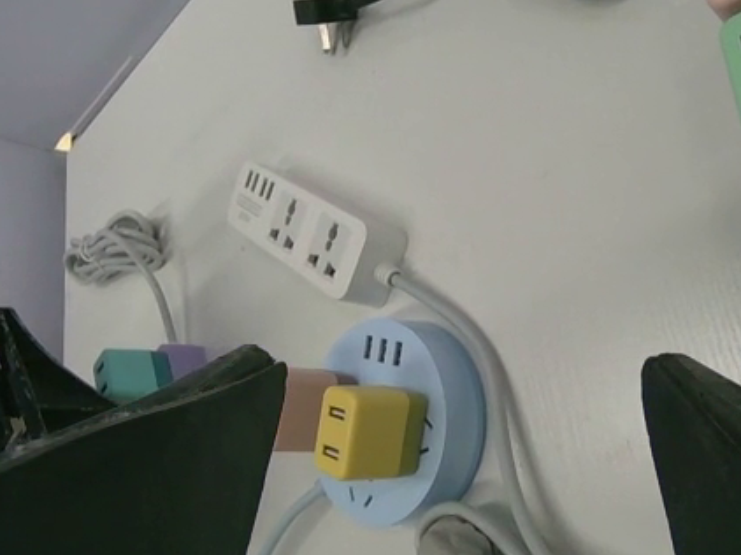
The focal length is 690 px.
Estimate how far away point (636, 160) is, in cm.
31.1
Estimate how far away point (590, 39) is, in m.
0.338
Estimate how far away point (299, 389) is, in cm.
34.3
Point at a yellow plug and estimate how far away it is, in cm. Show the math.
Location: (367, 438)
Opposite edges: (318, 433), (422, 433)
Apparent size = 422 − 318 = 104 px
True size ≈ 4.8 cm
Depth = focal length × true size ÷ apparent size = 690 × 4.8 ÷ 104 = 31.8 cm
